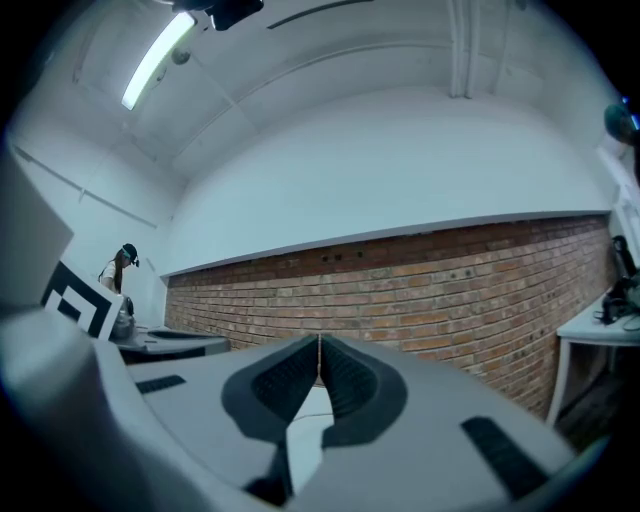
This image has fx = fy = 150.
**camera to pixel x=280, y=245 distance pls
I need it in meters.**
0.799 metres

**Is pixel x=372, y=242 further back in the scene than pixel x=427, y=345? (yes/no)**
yes

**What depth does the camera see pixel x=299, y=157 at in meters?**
0.982 metres

